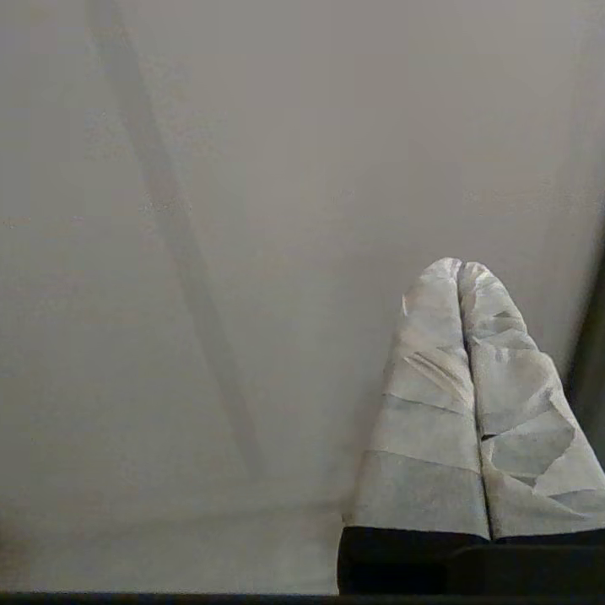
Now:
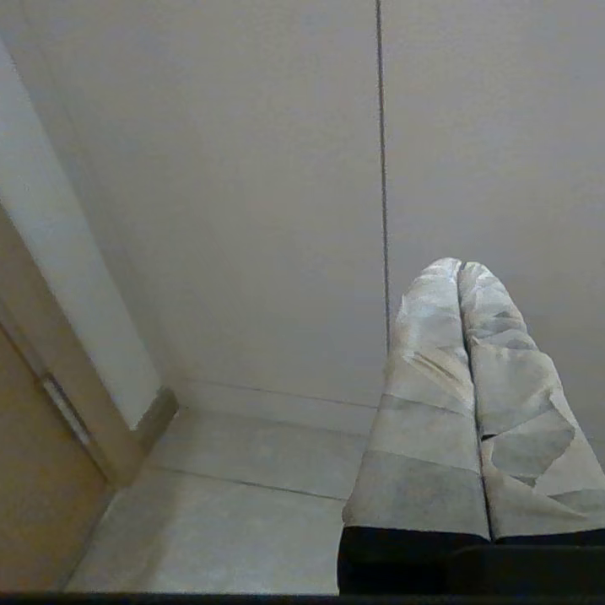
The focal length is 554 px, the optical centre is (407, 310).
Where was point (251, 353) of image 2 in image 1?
[80, 460]
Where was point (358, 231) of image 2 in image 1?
[174, 304]
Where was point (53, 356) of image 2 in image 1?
out of view
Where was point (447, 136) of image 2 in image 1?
[252, 186]
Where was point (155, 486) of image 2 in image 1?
out of view
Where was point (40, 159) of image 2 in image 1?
out of view
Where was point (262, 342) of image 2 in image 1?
[91, 445]
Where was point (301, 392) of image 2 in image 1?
[155, 487]
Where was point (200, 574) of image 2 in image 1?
out of view
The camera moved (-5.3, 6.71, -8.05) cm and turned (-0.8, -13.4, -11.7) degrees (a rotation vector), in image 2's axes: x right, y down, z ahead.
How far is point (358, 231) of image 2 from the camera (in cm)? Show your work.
Same point in image 1: (174, 304)
Lens distortion: small
Without the rotation = (174, 304) rotated by (0.8, 13.4, 11.7) degrees = (321, 265)
Shift in x = 321 - 358 = -37 px
Pixels from centre = 321 - 407 = -86 px
Depth = (focal length * move right - pixels from centre * move ahead) / shift = (554 * (-5.3) - (-86) * (-8.05)) / (-37) = (-2936.2 - 692.3) / (-37) = -3628.5 / (-37) = 98.1 cm
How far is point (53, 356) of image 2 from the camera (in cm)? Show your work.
Same point in image 1: out of view, so can't triangulate
Estimated depth ~ 102.0 cm
